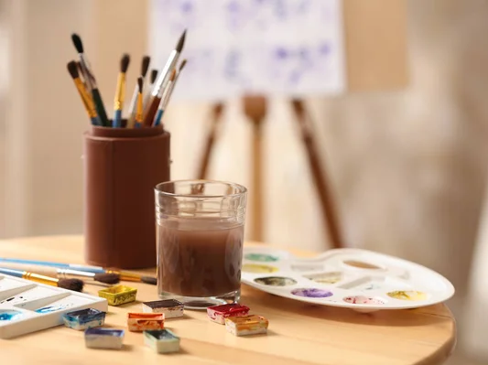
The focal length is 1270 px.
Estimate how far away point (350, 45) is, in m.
1.572
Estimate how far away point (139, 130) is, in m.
1.063
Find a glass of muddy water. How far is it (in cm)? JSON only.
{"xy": [200, 241], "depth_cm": 94.9}
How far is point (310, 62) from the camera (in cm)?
158.3
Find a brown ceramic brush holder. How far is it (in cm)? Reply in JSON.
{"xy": [124, 195], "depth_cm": 105.6}
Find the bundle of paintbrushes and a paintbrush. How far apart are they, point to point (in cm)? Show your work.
Bundle of paintbrushes: pixel (141, 96), depth ≈ 106.8 cm
Paintbrush: pixel (162, 82), depth ≈ 106.0 cm
Gap in the image plane ≈ 2.1 cm
Depth gap = 106.8 - 106.0 = 0.8 cm
Total distance = sqrt(gap in the image plane^2 + depth gap^2) = sqrt(2.1^2 + 0.8^2) = 2.2 cm
